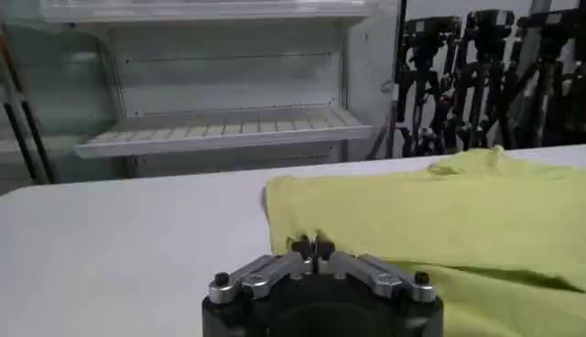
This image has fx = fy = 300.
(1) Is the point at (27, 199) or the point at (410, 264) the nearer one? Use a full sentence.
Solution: Between the point at (27, 199) and the point at (410, 264), the one more in the foreground is the point at (410, 264).
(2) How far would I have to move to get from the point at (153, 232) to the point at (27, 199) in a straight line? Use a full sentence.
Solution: A string stretched from the point at (153, 232) to the point at (27, 199) would measure 0.232 m.
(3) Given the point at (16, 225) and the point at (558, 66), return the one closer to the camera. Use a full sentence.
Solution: Of the point at (16, 225) and the point at (558, 66), nearest the camera position is the point at (16, 225).
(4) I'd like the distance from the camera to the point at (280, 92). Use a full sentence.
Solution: The z-distance from the camera to the point at (280, 92) is 1.250 m.
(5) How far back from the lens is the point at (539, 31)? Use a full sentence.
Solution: The estimated depth of the point at (539, 31) from the camera is 1.160 m.
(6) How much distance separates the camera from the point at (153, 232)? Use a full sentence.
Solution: The camera sees the point at (153, 232) at a depth of 0.342 m.
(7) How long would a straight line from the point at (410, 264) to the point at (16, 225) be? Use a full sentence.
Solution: The distance from the point at (410, 264) to the point at (16, 225) is 0.452 m.
